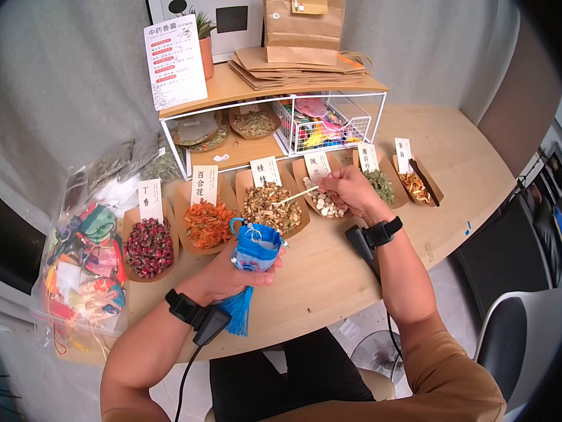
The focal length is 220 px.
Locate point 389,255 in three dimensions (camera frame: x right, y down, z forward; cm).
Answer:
(18.2, 7.3, 32.2)

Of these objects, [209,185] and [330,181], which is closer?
[330,181]

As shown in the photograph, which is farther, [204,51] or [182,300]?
[204,51]

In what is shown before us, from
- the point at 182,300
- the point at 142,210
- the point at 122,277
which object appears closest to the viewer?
the point at 182,300

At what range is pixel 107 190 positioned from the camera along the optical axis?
407 mm

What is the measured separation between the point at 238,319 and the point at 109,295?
25.1 cm

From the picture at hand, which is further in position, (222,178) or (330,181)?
(222,178)

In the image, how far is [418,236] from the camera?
416 millimetres

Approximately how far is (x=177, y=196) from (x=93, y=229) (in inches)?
8.73

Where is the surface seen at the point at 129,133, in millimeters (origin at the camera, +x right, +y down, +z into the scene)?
(-440, -232, 489)

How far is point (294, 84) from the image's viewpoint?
1.165ft

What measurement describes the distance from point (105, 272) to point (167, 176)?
0.262 m

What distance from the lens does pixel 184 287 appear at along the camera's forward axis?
27.9cm

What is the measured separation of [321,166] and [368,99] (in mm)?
435

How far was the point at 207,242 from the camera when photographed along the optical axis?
1.212ft

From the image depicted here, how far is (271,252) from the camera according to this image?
277 millimetres

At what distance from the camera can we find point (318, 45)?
1.129ft

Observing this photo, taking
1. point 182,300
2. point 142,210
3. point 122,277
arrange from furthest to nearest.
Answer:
point 142,210 → point 122,277 → point 182,300

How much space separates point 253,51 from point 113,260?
22.64 inches

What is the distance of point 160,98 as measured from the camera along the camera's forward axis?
0.301m

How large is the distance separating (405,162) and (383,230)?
314mm

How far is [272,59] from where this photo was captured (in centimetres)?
36.3

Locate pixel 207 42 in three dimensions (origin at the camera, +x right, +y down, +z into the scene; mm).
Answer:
(-141, -350, 324)
